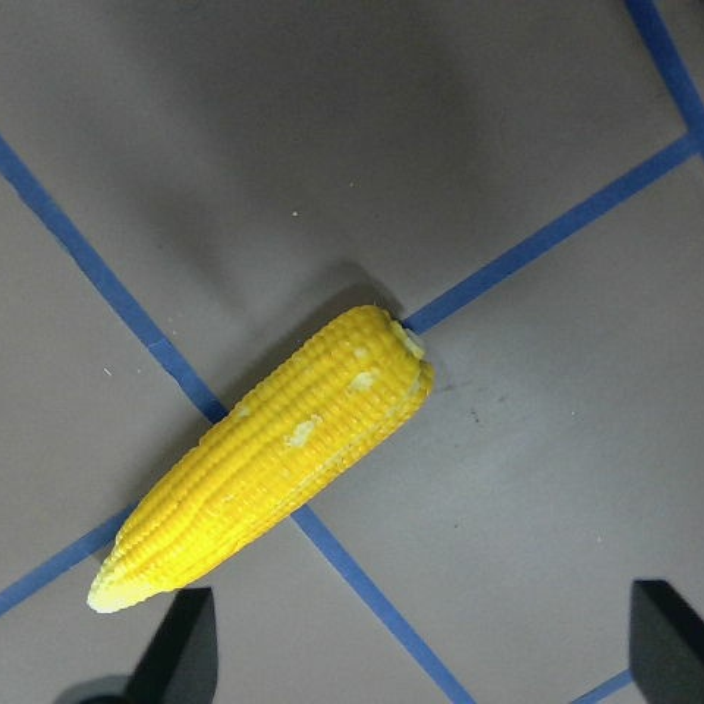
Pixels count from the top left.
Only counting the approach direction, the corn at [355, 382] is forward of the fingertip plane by 0.10 m.
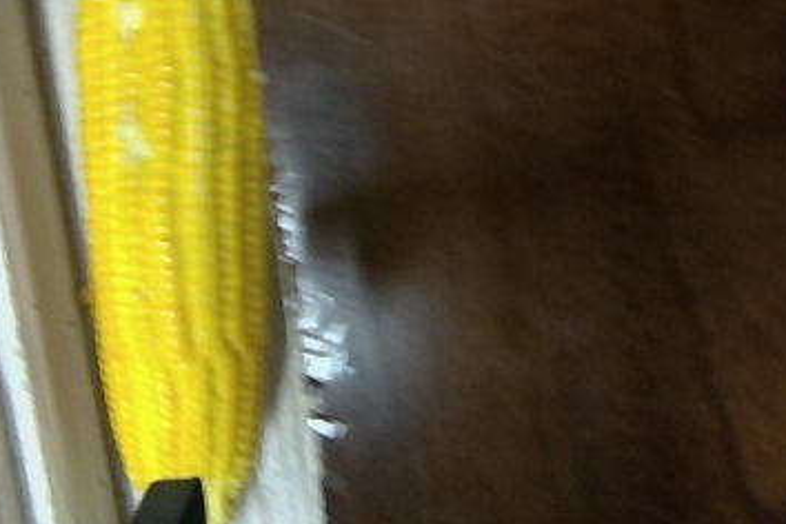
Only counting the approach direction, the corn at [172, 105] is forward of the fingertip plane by 0.11 m.
